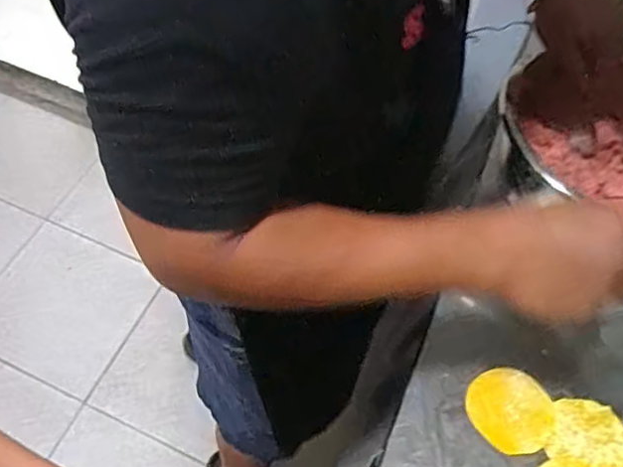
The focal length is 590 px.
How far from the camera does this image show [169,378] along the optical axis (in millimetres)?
1378

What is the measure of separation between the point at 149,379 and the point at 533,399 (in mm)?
1008

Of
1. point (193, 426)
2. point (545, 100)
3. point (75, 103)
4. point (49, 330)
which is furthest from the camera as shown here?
point (75, 103)

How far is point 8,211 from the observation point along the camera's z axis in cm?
156.8

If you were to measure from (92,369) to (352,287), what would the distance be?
45.44 inches

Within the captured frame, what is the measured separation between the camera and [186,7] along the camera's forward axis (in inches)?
14.67

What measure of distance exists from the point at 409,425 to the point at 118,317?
108.2 centimetres

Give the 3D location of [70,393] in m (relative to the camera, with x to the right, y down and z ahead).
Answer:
(-0.581, 0.386, 1.355)

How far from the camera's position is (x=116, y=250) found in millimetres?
1576

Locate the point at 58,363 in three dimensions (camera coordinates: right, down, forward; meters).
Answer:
(-0.631, 0.323, 1.404)

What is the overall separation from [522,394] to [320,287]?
0.281m

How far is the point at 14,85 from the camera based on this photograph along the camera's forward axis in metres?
1.833

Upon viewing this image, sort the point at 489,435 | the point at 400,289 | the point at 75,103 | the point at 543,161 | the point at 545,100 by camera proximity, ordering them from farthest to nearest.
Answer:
the point at 75,103 > the point at 545,100 > the point at 543,161 > the point at 489,435 > the point at 400,289

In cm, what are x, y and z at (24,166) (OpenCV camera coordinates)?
(-89.7, -20.7, 177.7)

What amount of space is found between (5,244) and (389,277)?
4.613 feet

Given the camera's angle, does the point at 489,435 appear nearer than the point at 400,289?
No

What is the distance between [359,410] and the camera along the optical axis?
1207mm

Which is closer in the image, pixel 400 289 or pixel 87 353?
pixel 400 289

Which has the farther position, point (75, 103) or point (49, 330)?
point (75, 103)

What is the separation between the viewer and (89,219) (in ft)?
5.244

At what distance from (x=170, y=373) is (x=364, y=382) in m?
0.499

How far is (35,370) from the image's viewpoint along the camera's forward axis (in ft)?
4.552

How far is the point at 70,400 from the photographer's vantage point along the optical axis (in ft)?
4.427
